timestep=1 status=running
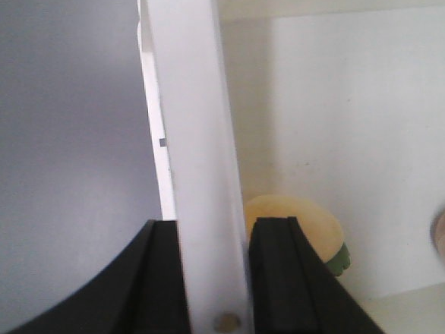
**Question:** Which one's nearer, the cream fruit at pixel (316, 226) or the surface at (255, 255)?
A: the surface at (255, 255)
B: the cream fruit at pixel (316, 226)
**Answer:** A

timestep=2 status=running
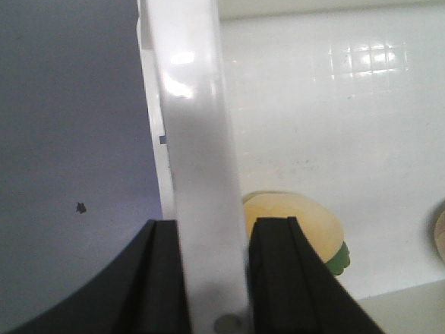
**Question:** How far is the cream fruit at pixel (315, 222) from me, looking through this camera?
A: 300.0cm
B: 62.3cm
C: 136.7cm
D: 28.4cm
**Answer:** D

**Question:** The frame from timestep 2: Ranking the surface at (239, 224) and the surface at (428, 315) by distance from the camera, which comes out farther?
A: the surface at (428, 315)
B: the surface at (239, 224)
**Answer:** A

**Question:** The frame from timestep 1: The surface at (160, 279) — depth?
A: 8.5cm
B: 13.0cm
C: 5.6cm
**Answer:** A

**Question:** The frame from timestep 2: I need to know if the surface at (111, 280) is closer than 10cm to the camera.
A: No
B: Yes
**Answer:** B

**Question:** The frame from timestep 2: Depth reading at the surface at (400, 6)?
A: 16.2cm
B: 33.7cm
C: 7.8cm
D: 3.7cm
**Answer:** B

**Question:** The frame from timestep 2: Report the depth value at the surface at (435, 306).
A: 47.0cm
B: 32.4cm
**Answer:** B

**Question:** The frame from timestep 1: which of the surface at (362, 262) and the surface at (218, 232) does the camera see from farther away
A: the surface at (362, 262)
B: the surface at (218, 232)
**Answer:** A

